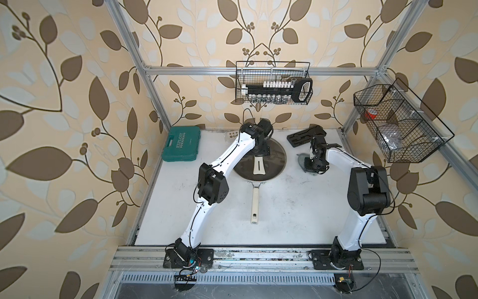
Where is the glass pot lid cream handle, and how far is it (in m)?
(256, 168), 0.870 m
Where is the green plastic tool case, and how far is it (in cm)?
(183, 142), 109.2 cm
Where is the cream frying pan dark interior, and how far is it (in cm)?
(255, 181), 91.0 cm
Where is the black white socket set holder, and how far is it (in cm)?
(270, 92), 87.2 cm
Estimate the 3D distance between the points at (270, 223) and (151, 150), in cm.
75.2
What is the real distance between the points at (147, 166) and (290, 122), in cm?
90.8
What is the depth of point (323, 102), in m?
1.104
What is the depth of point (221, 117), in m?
1.183
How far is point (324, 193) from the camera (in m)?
0.945
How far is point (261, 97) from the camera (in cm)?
87.9
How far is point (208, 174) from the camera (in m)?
0.616
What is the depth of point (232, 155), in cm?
61.2
